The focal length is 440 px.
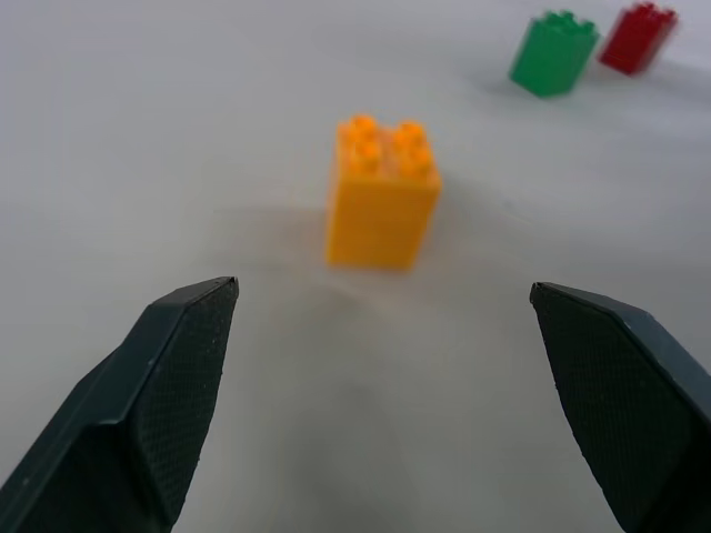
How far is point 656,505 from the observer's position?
0.062 meters

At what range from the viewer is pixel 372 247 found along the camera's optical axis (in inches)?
6.00

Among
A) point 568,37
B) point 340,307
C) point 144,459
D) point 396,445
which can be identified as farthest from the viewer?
point 568,37

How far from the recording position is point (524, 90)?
0.921 ft

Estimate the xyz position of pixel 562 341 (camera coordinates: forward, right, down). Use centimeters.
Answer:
(8.8, 4.2, 1.5)

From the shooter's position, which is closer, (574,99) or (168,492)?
(168,492)

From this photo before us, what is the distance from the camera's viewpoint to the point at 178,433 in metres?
0.068

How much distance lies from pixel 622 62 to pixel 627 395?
0.341 meters

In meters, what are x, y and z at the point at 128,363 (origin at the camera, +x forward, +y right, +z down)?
(0.062, -0.032, 0.014)

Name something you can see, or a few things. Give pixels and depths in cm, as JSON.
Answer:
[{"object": "green cube", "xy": [554, 51], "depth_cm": 25.9}]

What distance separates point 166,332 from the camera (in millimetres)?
67

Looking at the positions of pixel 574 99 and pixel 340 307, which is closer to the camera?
pixel 340 307

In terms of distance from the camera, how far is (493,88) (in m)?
0.277

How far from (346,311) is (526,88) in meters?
0.219

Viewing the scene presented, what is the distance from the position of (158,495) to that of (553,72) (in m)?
0.295

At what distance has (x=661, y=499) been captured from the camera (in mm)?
61

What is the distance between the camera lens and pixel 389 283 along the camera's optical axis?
159 mm

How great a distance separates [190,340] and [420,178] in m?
0.090
